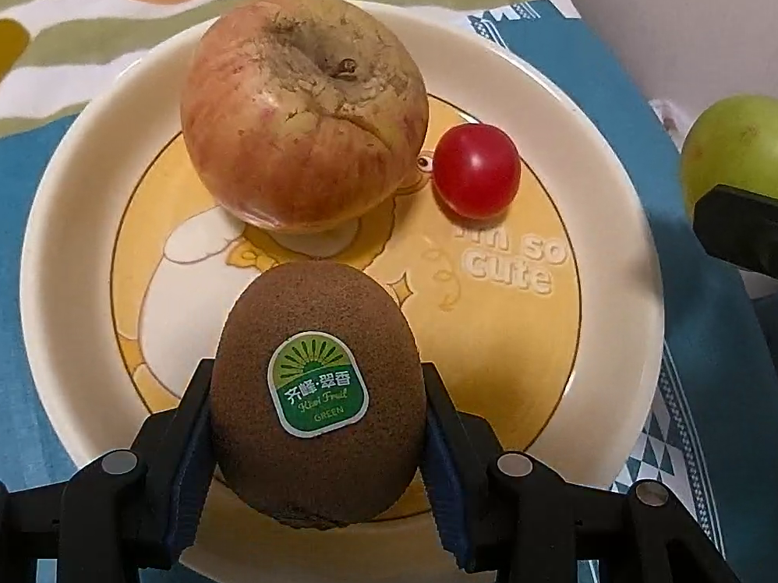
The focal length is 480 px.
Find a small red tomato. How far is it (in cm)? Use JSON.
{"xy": [476, 171], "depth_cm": 14.8}
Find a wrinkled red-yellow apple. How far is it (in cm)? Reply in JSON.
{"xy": [305, 109], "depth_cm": 10.5}
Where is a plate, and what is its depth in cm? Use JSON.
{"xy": [619, 210], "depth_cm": 14.7}
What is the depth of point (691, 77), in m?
0.528
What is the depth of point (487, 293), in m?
0.156
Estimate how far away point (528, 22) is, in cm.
22.5
